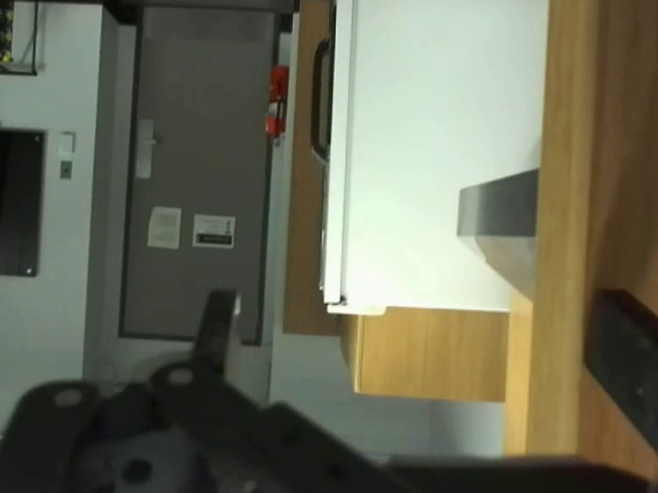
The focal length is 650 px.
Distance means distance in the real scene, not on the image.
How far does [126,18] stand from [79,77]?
58.0 cm

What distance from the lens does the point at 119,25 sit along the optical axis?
4.373m

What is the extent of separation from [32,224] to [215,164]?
1269 millimetres

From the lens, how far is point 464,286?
154.8 cm

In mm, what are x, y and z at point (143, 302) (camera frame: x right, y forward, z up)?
(-1273, 4360, -387)

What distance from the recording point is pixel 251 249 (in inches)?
171.29

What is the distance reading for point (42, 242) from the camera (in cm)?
408.4

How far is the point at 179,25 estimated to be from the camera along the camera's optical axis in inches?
174.23

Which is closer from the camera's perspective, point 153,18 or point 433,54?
point 433,54

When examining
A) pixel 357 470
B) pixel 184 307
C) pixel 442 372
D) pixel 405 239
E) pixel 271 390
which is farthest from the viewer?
pixel 184 307

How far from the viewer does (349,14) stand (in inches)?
61.84

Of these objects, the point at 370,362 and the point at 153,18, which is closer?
the point at 370,362

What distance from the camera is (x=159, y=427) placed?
11.1 cm

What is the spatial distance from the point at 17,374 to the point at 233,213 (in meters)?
1.745

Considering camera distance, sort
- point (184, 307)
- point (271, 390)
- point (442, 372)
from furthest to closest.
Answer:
point (184, 307) > point (271, 390) > point (442, 372)

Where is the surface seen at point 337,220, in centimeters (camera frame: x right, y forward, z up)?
(1.8, 154.7, 6.4)

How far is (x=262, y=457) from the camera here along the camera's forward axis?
0.088m

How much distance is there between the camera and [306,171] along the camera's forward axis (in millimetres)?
3188

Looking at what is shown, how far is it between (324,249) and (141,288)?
3.006 metres

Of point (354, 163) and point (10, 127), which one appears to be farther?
point (10, 127)

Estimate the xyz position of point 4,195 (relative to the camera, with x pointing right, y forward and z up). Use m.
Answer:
(-2.130, 4.092, 0.335)

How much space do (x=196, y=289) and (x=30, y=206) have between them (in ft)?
3.988

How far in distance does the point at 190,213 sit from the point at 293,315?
58.83 inches
